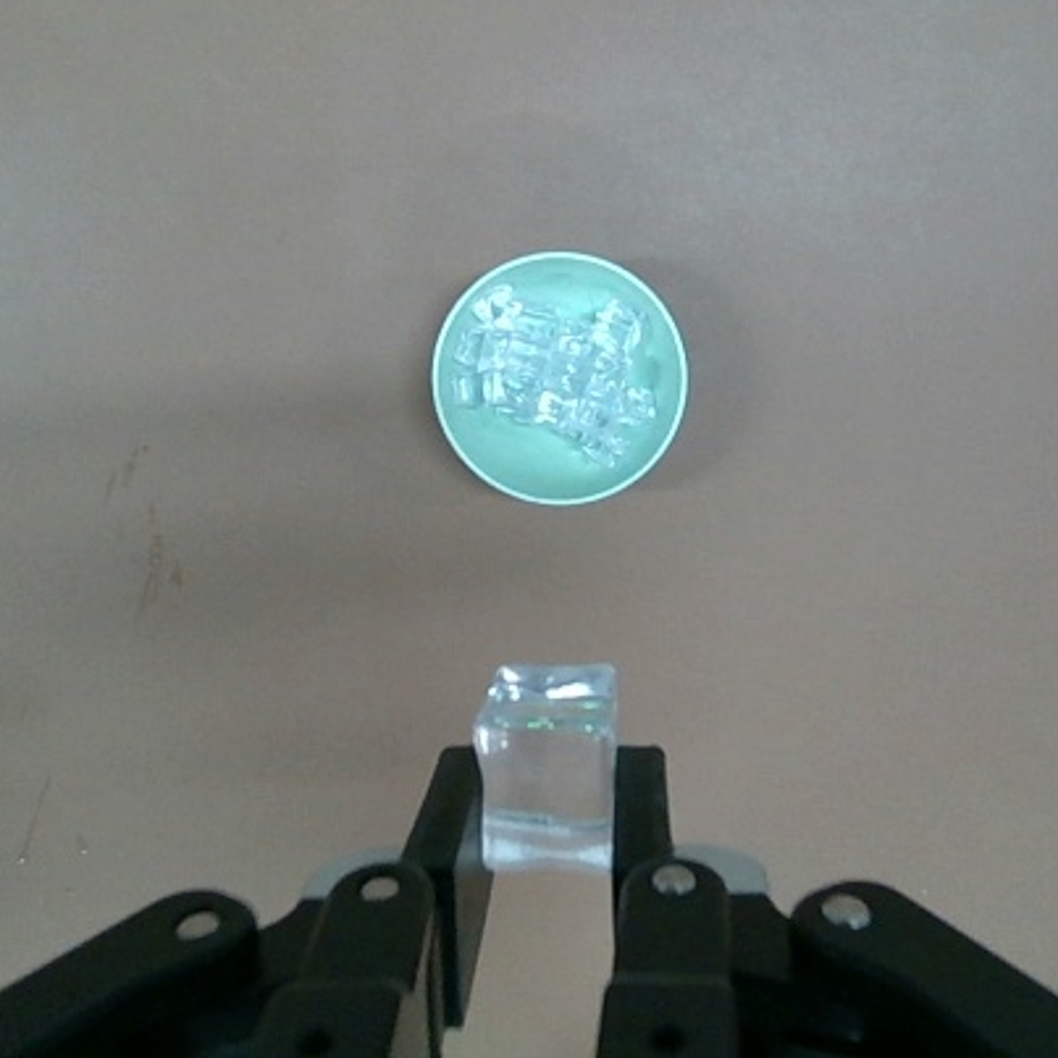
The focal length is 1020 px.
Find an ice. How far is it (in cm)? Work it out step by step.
Position in the image: (544, 731)
Opposite edges: (481, 767), (613, 767)
Span in the image = 613 − 481 = 132 px
Physical span ≈ 2.0 cm
Depth = focal length × physical span ÷ span in the image = 1020 × 2.0 ÷ 132 = 15.5 cm
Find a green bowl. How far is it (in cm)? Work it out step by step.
Position in the image: (526, 460)
Opposite edges: (434, 379), (686, 379)
Span in the image = 686 − 434 = 252 px
Physical span ≈ 13.6 cm
Depth = focal length × physical span ÷ span in the image = 1020 × 13.6 ÷ 252 = 55.0 cm
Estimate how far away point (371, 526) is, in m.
0.601
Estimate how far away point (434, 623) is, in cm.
61.2
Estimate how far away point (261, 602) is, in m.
0.609
